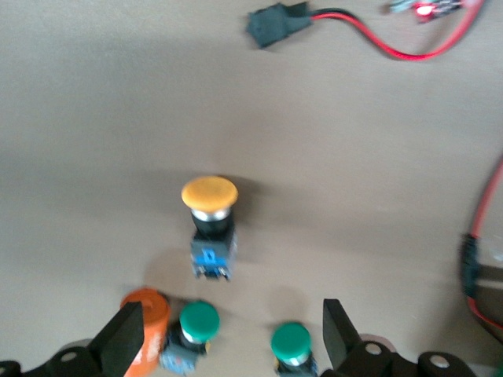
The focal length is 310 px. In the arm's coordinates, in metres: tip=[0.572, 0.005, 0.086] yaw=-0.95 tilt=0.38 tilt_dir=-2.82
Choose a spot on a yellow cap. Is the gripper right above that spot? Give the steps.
Yellow cap: at (209, 194)
Where the gripper would land: (255, 214)
Gap right in the picture ≈ -0.029 m
Gap up in the picture ≈ 0.030 m
Picture right, in the arm's axes = (cos(yaw), sin(yaw)) = (cos(-0.95), sin(-0.95)) = (0.582, -0.813)
Picture up, in the arm's axes = (-sin(yaw), cos(yaw)) = (0.813, 0.582)
Move = gap right × picture right + gap up × picture up = -0.029 × (0.582, -0.813) + 0.030 × (0.813, 0.582) = (0.008, 0.041) m
Goal = tip + move = (0.572, 0.005) + (0.008, 0.041) = (0.580, 0.046) m
Length of the move = √(0.008² + 0.041²) = 0.042 m
Lined up (within 0.02 m)? 0.042 ≥ 0.02, so no
